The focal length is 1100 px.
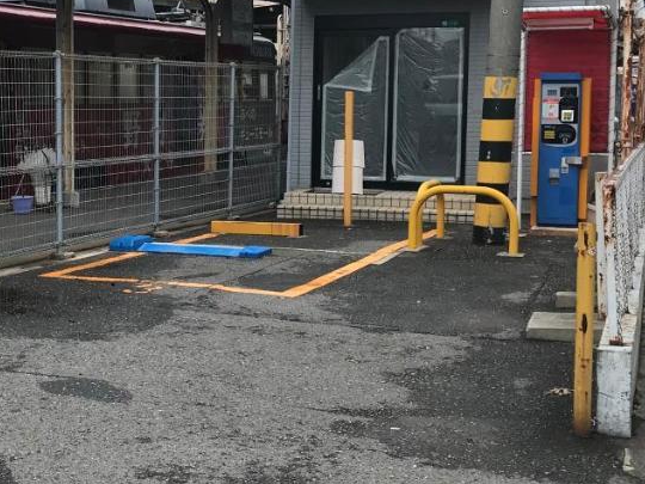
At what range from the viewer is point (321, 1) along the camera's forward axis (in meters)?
14.9

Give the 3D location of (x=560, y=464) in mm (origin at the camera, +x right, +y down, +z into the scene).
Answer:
(1091, 1036, 5419)

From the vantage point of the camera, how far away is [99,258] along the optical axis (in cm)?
1125

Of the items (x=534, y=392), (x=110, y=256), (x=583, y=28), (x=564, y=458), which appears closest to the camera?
(x=564, y=458)

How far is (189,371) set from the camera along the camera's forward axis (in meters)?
6.79

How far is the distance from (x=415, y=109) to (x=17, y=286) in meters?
6.87

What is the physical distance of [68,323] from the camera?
8045mm

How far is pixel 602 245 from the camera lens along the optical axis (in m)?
5.99

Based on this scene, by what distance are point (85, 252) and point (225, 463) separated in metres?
6.82

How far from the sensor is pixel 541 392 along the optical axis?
6.60 metres

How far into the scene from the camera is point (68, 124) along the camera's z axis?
550 inches

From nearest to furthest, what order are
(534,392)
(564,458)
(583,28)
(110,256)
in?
1. (564,458)
2. (534,392)
3. (110,256)
4. (583,28)

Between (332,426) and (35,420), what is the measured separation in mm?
1559

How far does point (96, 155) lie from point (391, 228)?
14.8 feet

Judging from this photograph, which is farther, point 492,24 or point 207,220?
point 207,220

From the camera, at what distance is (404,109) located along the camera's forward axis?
14.9 m

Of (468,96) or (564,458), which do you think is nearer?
(564,458)

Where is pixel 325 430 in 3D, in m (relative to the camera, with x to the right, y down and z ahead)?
(0.01, 0.97, 5.77)

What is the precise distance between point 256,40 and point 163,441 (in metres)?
20.0

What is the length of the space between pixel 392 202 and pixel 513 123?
9.14 ft

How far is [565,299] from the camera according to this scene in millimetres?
9060

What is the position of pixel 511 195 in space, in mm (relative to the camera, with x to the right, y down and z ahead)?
(2171, -551, 13407)

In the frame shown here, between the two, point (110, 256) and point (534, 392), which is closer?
point (534, 392)
